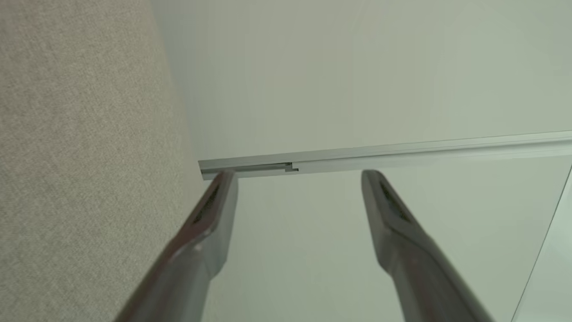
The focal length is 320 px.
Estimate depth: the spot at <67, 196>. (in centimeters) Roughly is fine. 20 cm
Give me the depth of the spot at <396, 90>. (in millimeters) 697 mm
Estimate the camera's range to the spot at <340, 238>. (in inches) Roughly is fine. 37 in
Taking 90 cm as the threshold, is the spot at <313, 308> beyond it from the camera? yes
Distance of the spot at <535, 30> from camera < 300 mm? no
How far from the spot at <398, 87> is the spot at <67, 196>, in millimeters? 656 mm
